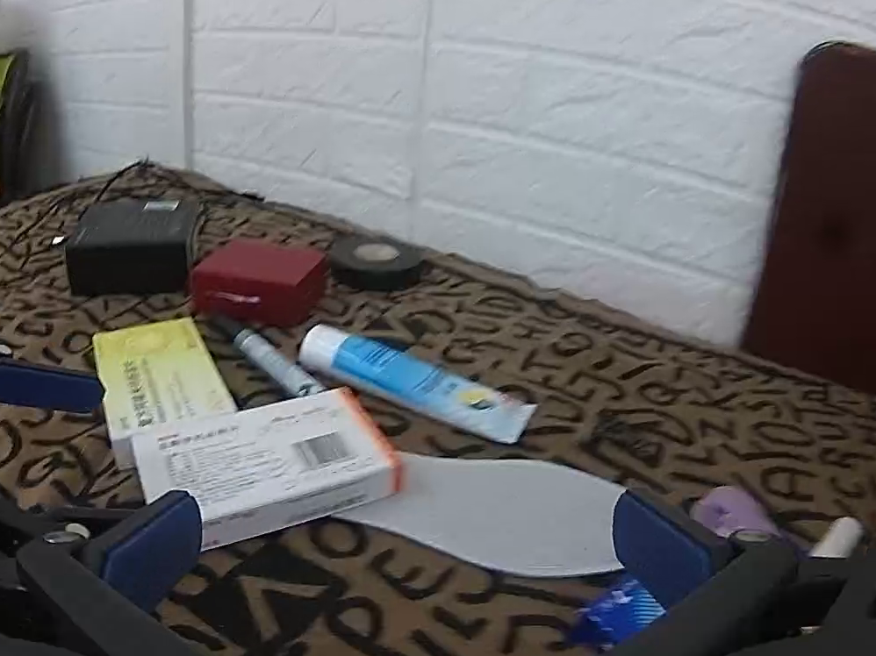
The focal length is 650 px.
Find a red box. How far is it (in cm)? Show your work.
Position in the image: (262, 283)
Endpoints: (192, 273), (322, 291)
Size in the image = √((322 − 192)² + (291 − 273)²) = 131 px
Physical size ≈ 8.6 cm
Depth = focal length × physical size ÷ size in the image = 650 × 8.6 ÷ 131 = 42.7 cm
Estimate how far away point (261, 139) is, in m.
0.615
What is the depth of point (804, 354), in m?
0.406
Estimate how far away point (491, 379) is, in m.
0.355
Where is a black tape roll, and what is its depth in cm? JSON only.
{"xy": [364, 264], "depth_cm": 46.7}
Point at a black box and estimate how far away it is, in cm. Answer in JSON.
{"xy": [130, 244], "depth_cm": 41.1}
